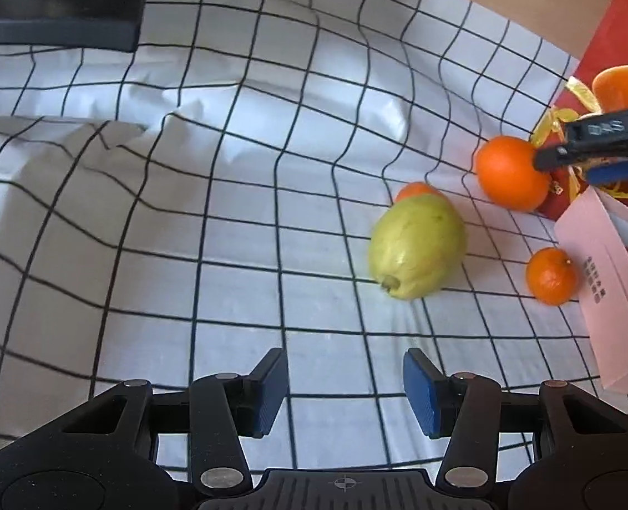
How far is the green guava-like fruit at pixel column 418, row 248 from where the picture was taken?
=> Depth: 22.4cm.
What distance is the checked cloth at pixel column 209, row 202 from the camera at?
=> Close to 26.5cm.
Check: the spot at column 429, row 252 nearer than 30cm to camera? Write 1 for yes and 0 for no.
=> 1
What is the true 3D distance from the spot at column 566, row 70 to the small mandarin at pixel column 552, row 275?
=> Looks like 25.3cm.
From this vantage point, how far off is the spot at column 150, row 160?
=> Approximately 25.8cm.
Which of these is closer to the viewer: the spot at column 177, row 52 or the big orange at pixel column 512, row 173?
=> The spot at column 177, row 52, it seems.
